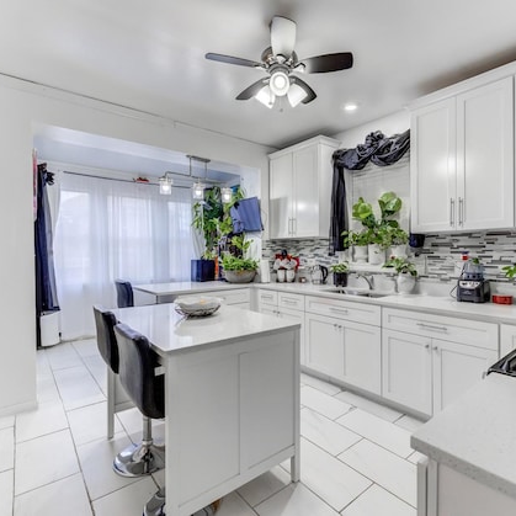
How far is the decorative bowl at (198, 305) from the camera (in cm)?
209.8
